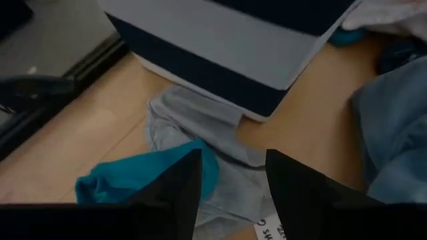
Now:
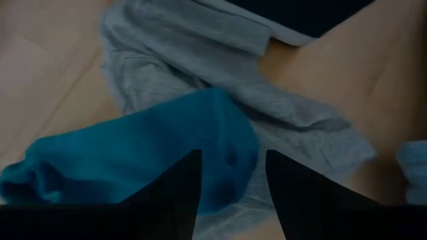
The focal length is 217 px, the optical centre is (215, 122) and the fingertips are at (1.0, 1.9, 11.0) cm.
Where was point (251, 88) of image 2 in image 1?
[225, 142]
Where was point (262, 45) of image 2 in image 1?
[237, 119]
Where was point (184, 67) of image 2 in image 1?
[189, 129]
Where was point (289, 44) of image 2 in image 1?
[255, 121]
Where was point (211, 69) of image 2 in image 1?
[204, 130]
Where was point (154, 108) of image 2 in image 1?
[168, 149]
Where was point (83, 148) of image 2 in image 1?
[123, 169]
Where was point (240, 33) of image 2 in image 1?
[224, 112]
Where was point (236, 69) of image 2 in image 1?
[219, 131]
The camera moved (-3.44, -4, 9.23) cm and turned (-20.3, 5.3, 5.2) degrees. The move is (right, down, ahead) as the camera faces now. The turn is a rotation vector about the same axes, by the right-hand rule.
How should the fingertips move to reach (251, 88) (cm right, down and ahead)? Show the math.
Match in image 1: (225, 142)
Lens distortion: small
Corrected for the turn = (225, 142) rotated by (20.3, -5.3, -5.2) degrees = (203, 64)
Disparity in x = 203 − 251 = -48 px
Pixels from centre = 203 − 215 = -12 px
Depth = (focal length × move right − pixels from centre × move ahead) ÷ disparity = (217 × (-3.44) − (-12) × 9.23) ÷ (-48) = (-746.48 − (-110.76)) ÷ (-48) = -635.72 ÷ (-48) = 13.2 cm
Right of the camera = (x − centre x) × depth ÷ focal length = (251 − 215) × 13.2 ÷ 217 = 2.2 cm
Down from the camera = (y − centre y) × depth ÷ focal length = (88 − 122) × 13.2 ÷ 217 = -2.1 cm
Offset = (right, down, depth) − fingertips = (2.2, -2.1, 13.2) − (1.0, 1.9, 11.0) = (1.2, -4.0, 2.2) cm
Between the fingers? no
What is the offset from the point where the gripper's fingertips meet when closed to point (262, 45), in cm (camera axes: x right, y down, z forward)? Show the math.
Match in image 1: (237, 119)
Lens distortion: small
Corrected for the turn = (237, 119) rotated by (20.3, -5.3, -5.2) degrees = (213, 37)
Disparity in x = 213 − 262 = -49 px
Pixels from centre = 213 − 215 = -2 px
Depth = (focal length × move right − pixels from centre × move ahead) ÷ disparity = (217 × (-3.44) − (-2) × 9.23) ÷ (-49) = (-746.48 − (-18.46)) ÷ (-49) = -728.02 ÷ (-49) = 14.9 cm
Right of the camera = (x − centre x) × depth ÷ focal length = (262 − 215) × 14.9 ÷ 217 = 3.2 cm
Down from the camera = (y − centre y) × depth ÷ focal length = (45 − 122) × 14.9 ÷ 217 = -5.3 cm
Offset = (right, down, depth) − fingertips = (3.2, -5.3, 14.9) − (1.0, 1.9, 11.0) = (2.2, -7.2, 3.9) cm
Between the fingers? no
